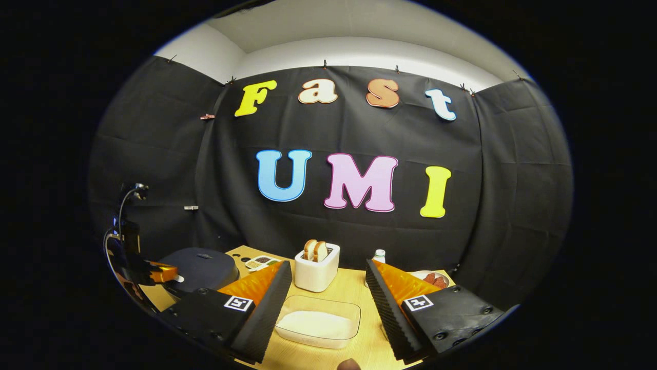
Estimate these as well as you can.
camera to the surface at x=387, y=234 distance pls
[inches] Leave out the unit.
31.0

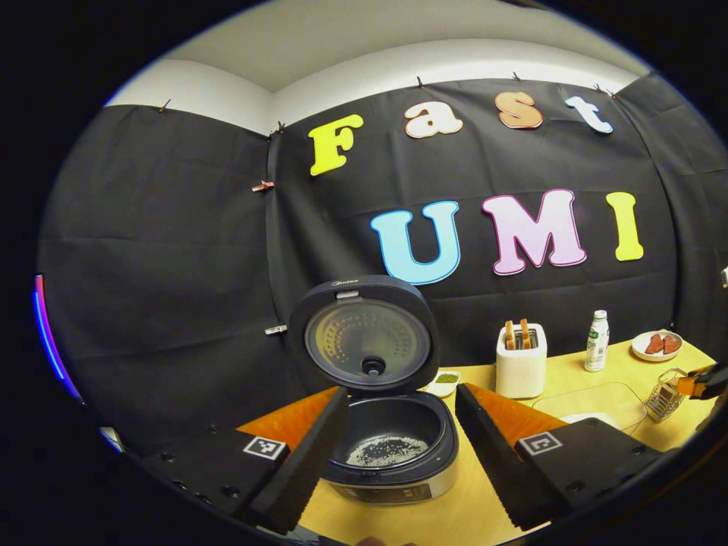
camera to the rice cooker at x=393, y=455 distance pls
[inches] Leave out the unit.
12.6

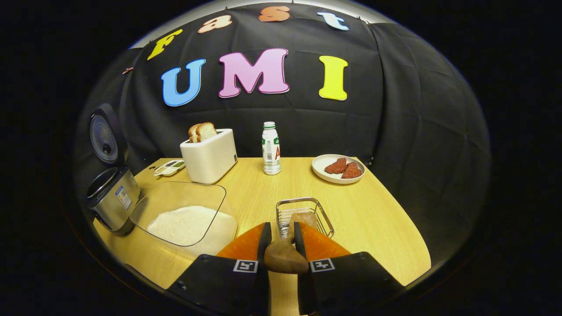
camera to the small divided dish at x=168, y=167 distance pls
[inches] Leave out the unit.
20.2

